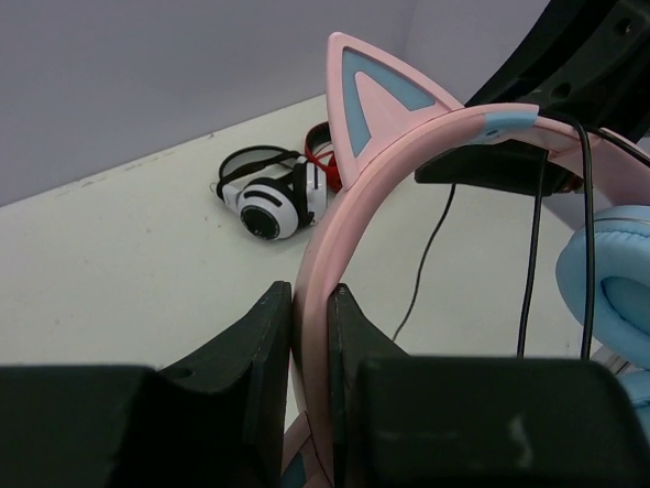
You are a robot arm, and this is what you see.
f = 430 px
**Question:** Could you estimate how far the surface at <521, 114> is from the camera? (in metres) Number only.
**Answer:** 0.153

**Question:** Could you estimate how far the surface at <444, 112> is from the camera? (in metres) Number only.
**Answer:** 0.147

**Question:** Could you estimate how far the surface at <83, 231> is from the camera? (in metres) Number only.
**Answer:** 0.658

**Question:** Could you estimate how far the surface at <536, 279> is from the camera? (in metres) Number only.
**Answer:** 0.697

**Question:** Could you estimate how far the surface at <66, 90> is from the camera? (in metres) Number only.
**Answer:** 0.609

**Question:** Could you estimate how far the surface at <33, 442> is from the camera? (in metres) Number only.
**Answer:** 0.031

**Question:** The surface at <426, 331> — depth? (in metres) Number only.
**Answer:** 0.622

**Question:** Measure the straight-line distance from the surface at <536, 279> to the surface at <521, 114>. (in metres) Number only.
**Answer:** 0.618

